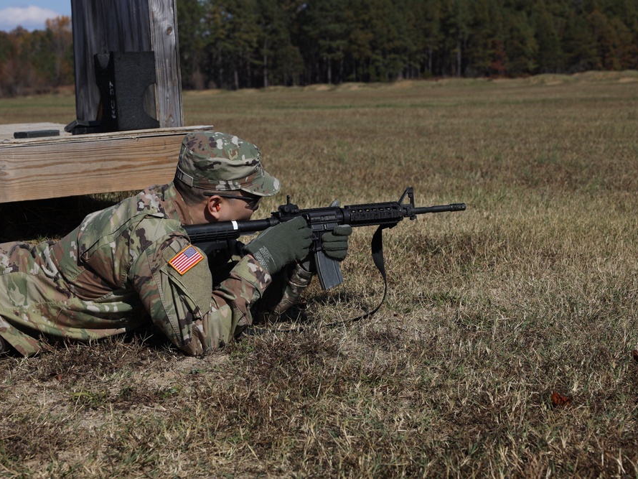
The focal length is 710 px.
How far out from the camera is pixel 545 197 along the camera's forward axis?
8650 mm

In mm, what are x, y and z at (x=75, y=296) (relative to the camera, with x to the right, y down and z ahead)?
(-1317, 307, 3850)

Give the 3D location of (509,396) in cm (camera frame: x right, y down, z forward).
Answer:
(91, 75, 336)

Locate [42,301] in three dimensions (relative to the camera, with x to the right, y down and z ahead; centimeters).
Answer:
(-150, 34, 386)

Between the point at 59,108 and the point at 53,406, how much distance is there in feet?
154

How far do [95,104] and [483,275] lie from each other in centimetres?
408

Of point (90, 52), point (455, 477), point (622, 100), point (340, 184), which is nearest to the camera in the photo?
point (455, 477)

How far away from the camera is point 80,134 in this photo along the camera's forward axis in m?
5.93

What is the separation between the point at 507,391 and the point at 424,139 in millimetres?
14333

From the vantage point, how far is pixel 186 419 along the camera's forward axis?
3.28 meters

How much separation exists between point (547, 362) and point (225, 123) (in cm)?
2421

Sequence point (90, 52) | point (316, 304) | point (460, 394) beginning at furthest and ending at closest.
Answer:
point (90, 52), point (316, 304), point (460, 394)

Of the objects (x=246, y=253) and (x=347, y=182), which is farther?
(x=347, y=182)

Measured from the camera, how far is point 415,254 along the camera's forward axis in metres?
5.99

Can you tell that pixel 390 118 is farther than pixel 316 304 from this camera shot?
Yes

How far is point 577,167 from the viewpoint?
1136 centimetres

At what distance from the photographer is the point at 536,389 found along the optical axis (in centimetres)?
349

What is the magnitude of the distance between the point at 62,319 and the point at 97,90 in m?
3.55

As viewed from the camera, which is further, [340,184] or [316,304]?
[340,184]

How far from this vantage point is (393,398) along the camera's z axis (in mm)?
3458

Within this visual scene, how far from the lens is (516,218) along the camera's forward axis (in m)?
7.22

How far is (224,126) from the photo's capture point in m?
25.1

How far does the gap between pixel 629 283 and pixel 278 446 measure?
10.5ft
